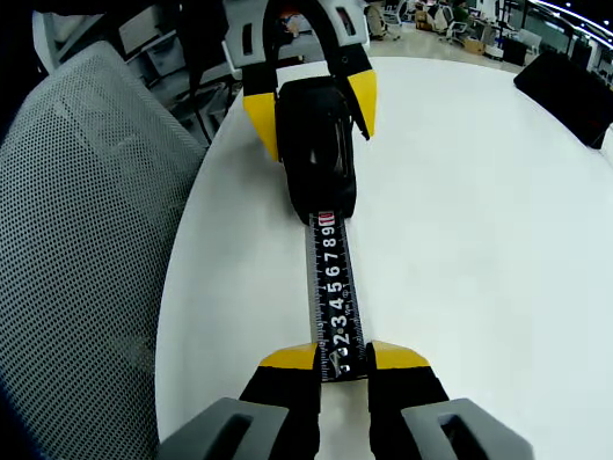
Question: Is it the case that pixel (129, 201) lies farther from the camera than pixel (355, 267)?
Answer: Yes

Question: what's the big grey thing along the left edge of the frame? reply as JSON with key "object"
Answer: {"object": "mesh chair"}

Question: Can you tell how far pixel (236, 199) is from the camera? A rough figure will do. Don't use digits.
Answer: Twenty-one centimetres

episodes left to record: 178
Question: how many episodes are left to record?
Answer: There are 178 episodes left to record.

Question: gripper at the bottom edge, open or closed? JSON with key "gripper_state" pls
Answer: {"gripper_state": "closed"}

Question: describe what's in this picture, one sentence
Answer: Two grippers with yellow-and-black fingers hold a black tape measure over a white table, one on the body and one on the end of the pulled-out tape, with a grey mesh chair at left and an office behind.

